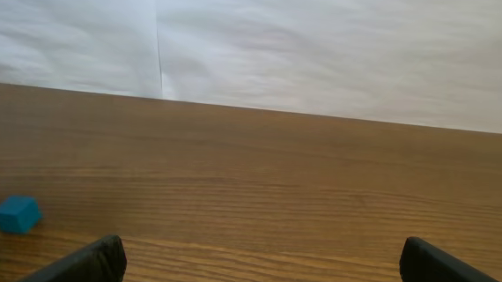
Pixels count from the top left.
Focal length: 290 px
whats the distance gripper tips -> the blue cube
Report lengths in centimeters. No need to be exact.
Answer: 32
